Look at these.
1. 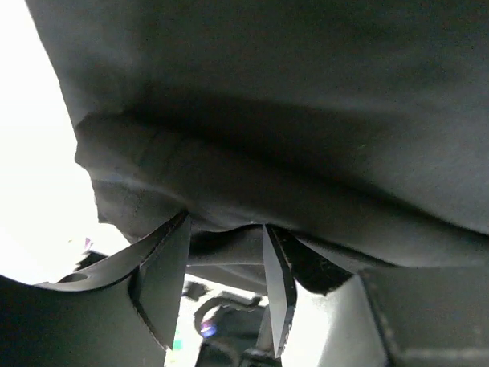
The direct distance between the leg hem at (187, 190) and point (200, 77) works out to 0.04 m.
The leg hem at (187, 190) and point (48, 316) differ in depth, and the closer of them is point (48, 316).
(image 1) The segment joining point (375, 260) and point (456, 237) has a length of 0.03 m.
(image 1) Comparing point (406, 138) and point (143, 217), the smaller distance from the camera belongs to point (406, 138).
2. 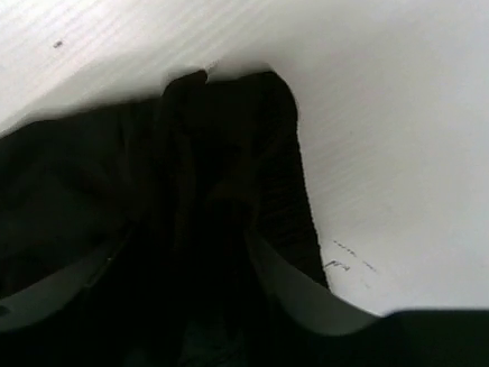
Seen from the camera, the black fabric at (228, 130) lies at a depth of 0.18 m.
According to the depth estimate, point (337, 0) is 0.18 m from the camera.
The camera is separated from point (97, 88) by 0.19 m.
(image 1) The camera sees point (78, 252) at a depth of 0.50 m.
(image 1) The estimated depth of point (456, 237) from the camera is 0.12 m.
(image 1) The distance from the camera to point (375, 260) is 0.13 m.
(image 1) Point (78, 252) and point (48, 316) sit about 0.52 m from each other.
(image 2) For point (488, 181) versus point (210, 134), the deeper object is point (488, 181).
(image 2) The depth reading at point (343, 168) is 0.21 m.
